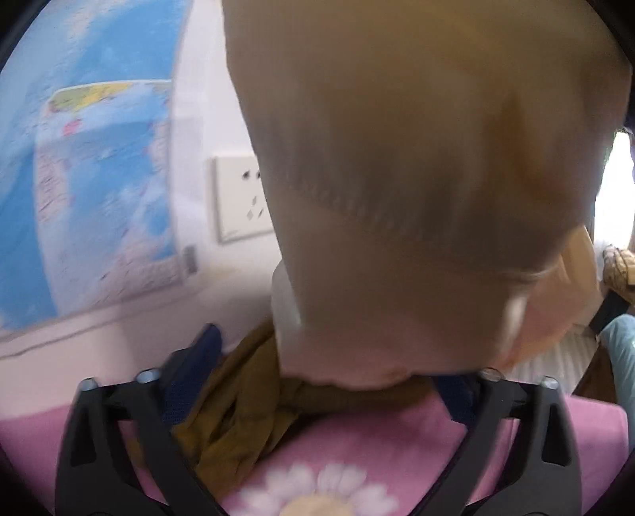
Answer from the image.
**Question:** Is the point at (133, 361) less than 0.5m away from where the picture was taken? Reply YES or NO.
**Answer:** YES.

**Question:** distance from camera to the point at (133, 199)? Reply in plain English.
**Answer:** I'd say 0.181m.

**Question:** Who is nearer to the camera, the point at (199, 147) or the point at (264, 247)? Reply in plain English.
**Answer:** The point at (199, 147), it seems.

